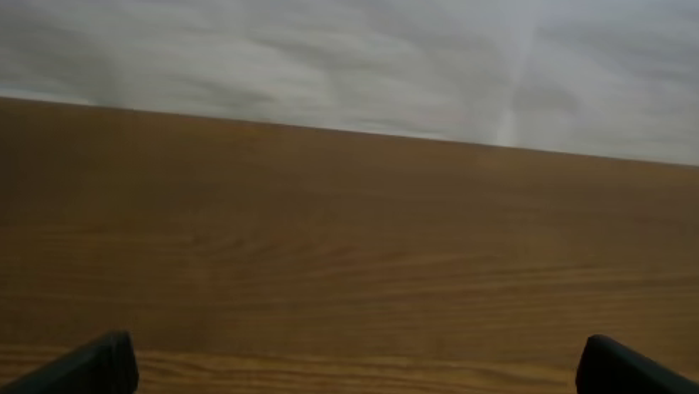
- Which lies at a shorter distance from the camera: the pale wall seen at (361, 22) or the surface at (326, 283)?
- The surface at (326, 283)
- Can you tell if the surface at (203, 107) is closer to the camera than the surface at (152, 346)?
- No
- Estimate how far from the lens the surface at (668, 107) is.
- Approx. 25.6in
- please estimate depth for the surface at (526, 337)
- Approx. 13.7in
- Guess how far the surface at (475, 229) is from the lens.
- Approx. 18.5in
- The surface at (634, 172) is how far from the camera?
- Approx. 25.5in
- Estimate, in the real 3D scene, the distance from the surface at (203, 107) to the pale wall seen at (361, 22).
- Approx. 9.4in
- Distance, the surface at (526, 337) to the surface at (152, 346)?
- Approx. 10.5in
